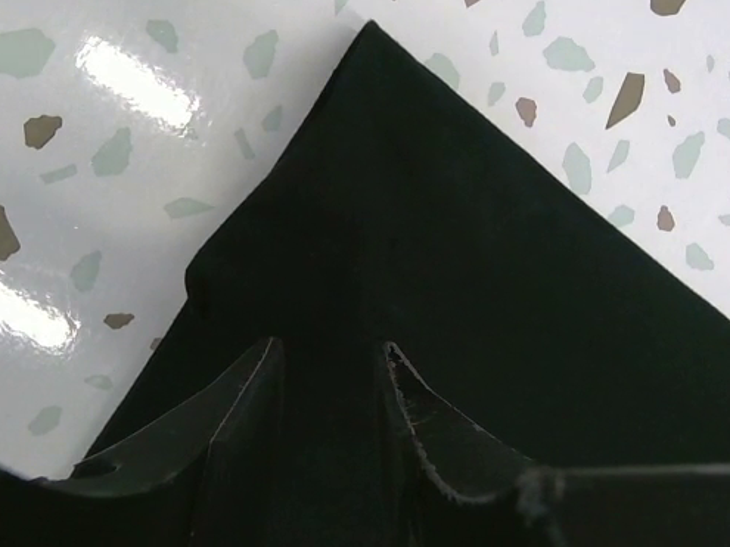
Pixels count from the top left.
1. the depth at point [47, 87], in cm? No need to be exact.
It's roughly 17cm from the lens.
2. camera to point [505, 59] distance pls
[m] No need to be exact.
That's 0.21m.
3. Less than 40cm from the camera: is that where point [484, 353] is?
yes
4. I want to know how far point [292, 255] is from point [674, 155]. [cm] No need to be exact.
My estimate is 16cm.
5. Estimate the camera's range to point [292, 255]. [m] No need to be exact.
Approximately 0.20m.
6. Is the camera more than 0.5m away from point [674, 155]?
no
